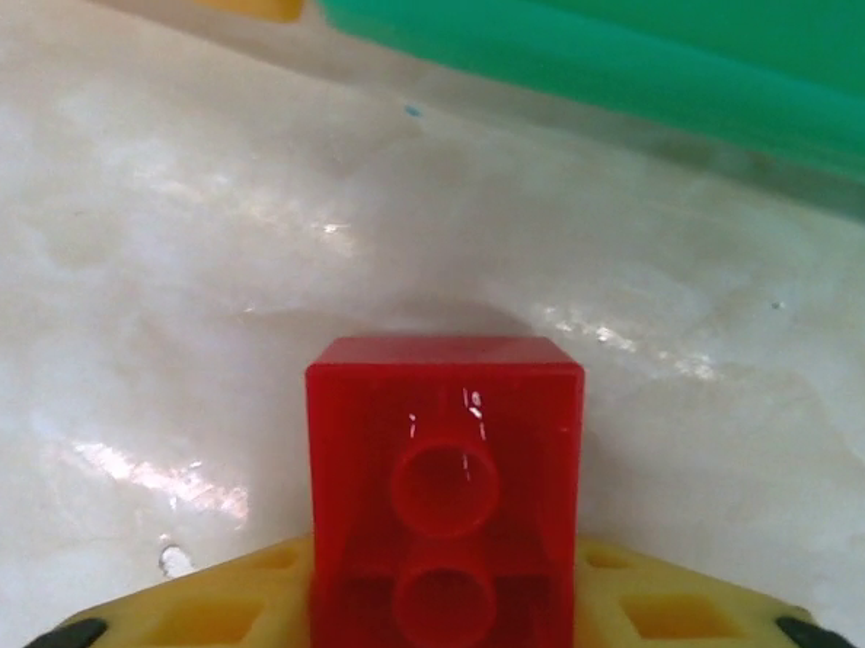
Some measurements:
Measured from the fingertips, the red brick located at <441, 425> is 0.035 metres away.
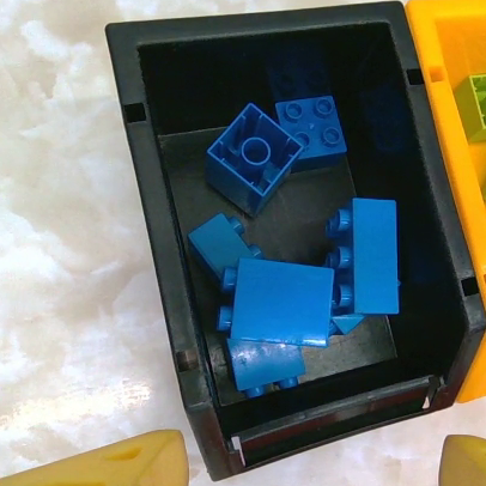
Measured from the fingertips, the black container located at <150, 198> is 0.111 metres away.
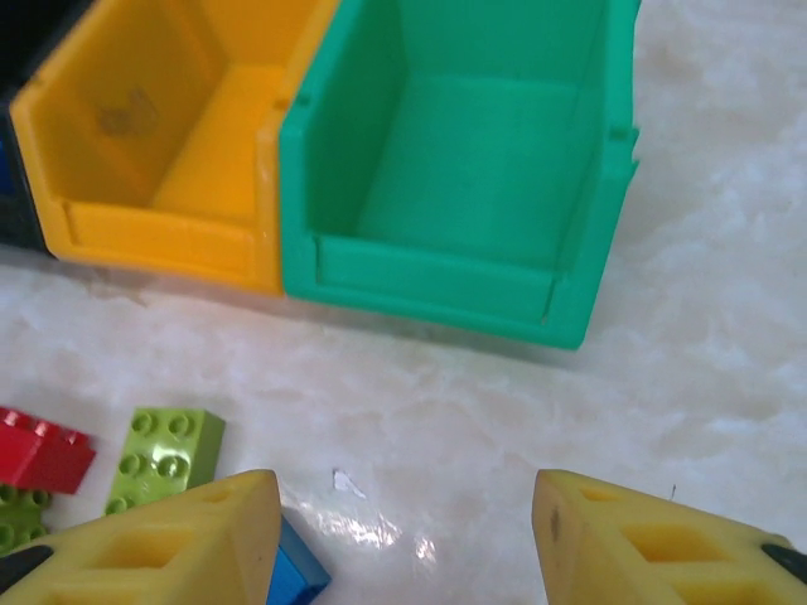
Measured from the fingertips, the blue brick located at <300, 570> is 0.092 metres away.
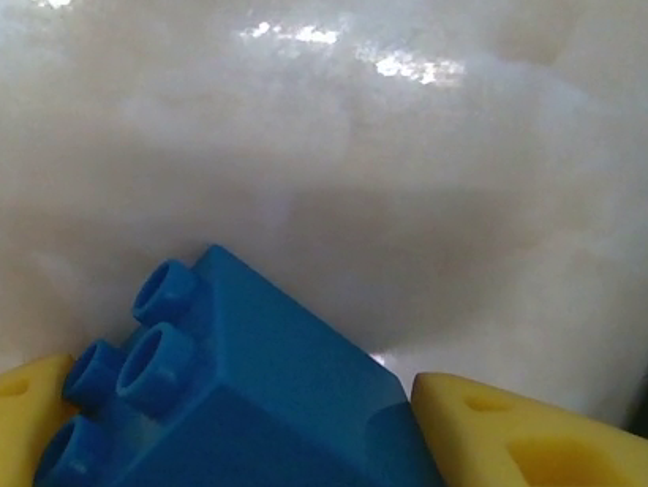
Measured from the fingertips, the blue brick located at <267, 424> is 0.031 metres away.
